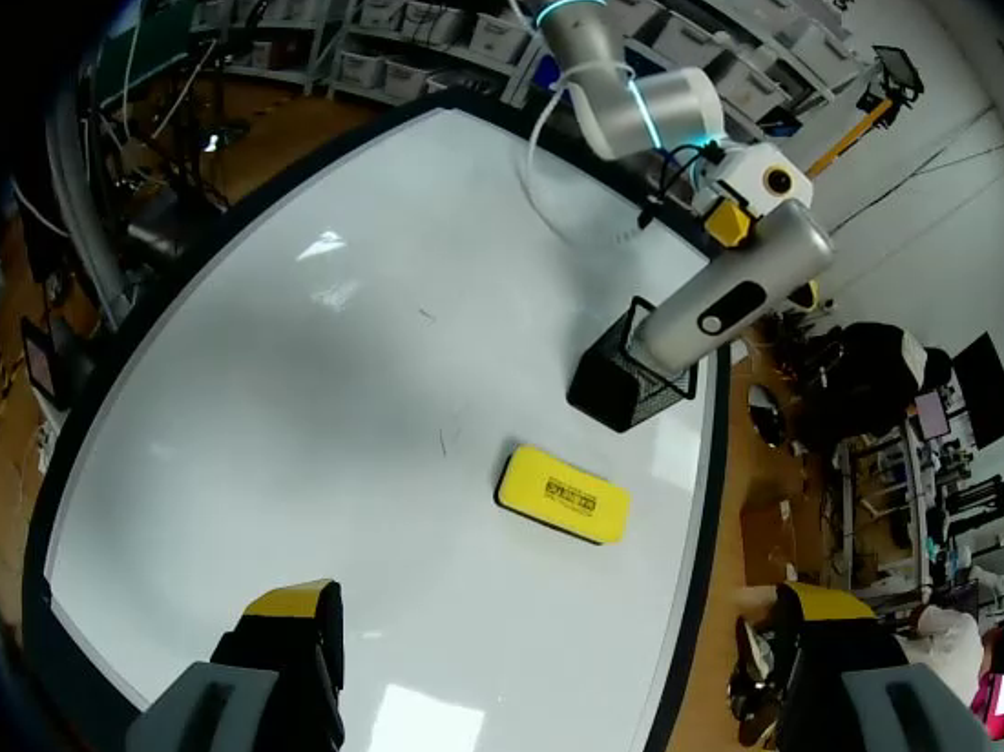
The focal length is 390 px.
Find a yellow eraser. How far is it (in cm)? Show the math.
Pixel: (543, 488)
Edges: (552, 527), (578, 470)
Span in the image = √((578 - 552)² + (527 - 470)²) = 63 px
Physical span ≈ 5.1 cm
Depth = focal length · physical span / span in the image = 390 · 5.1 / 63 = 31.6 cm
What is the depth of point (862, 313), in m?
2.140
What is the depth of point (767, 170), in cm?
24.0
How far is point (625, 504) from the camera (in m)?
0.323
